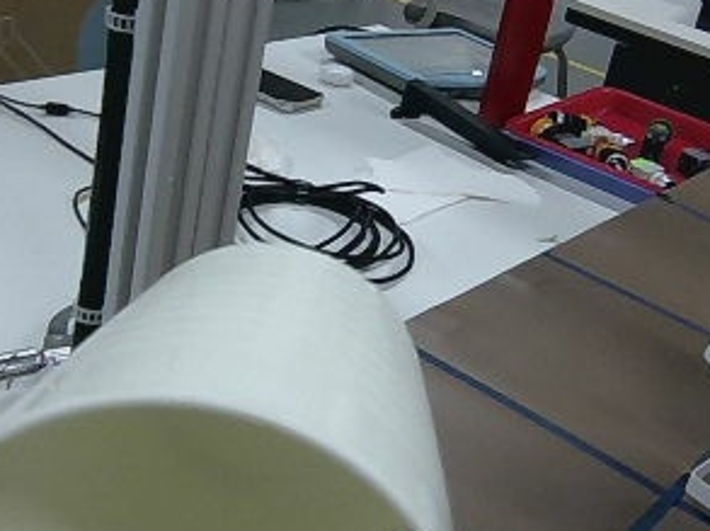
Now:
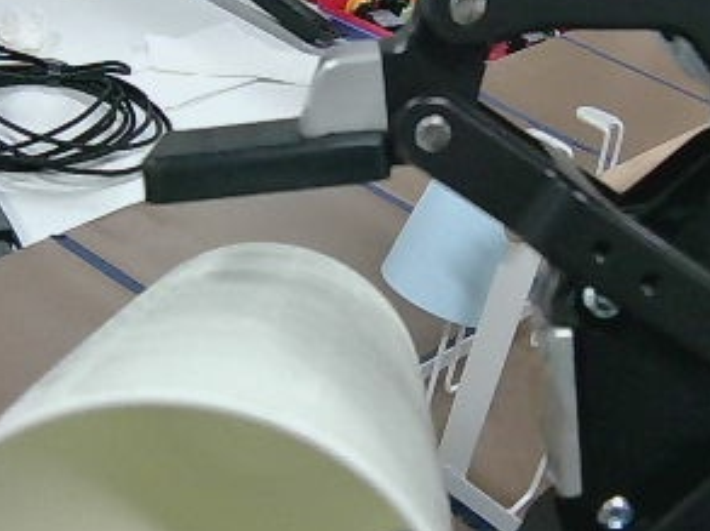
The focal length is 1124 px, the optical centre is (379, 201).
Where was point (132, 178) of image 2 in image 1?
[391, 285]
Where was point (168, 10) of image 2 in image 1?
[375, 136]
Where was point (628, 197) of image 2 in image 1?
moved
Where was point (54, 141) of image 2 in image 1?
[327, 252]
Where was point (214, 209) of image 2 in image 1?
[504, 311]
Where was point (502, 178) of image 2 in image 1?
moved
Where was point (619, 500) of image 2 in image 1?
out of view
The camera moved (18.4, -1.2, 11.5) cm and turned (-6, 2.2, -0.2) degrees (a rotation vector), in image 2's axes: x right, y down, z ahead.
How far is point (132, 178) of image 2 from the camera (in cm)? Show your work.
Same point in image 1: (391, 285)
Lens distortion: small
Without the rotation = (391, 285) rotated by (6, -2.2, 0.2) degrees = (348, 167)
Shift in x = 348 - 132 = 216 px
Pixels from centre = 348 - 379 = -31 px
Depth = (focal length × move right - pixels from centre × move ahead) / shift = (1124 × 18.4 - (-31) × 11.5) / 216 = (20681.6 - (-356.5)) / 216 = 21038.1 / 216 = 97.4 cm
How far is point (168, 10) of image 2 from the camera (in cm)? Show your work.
Same point in image 1: (375, 136)
Lens distortion: small
Without the rotation = (375, 136) rotated by (6, -2.2, 0.2) degrees = (332, 17)
Shift in x = 332 - 168 = 164 px
Pixels from centre = 332 - 379 = -47 px
Depth = (focal length × move right - pixels from centre × move ahead) / shift = (1124 × 18.4 - (-47) × 11.5) / 164 = (20681.6 - (-540.5)) / 164 = 21222.1 / 164 = 129.4 cm
